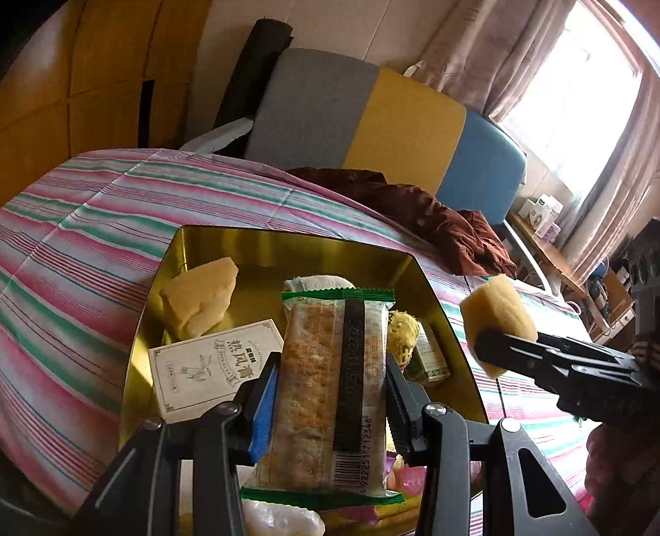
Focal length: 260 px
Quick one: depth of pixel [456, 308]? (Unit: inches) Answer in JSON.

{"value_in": 14.0}

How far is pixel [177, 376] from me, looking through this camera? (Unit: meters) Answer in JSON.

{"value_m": 0.129}

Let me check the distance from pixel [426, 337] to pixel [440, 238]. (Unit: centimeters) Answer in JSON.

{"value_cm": 25.3}

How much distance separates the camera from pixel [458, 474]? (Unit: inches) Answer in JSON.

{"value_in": 1.7}

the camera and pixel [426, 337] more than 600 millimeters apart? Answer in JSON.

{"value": false}

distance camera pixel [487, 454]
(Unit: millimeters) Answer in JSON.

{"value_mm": 55}

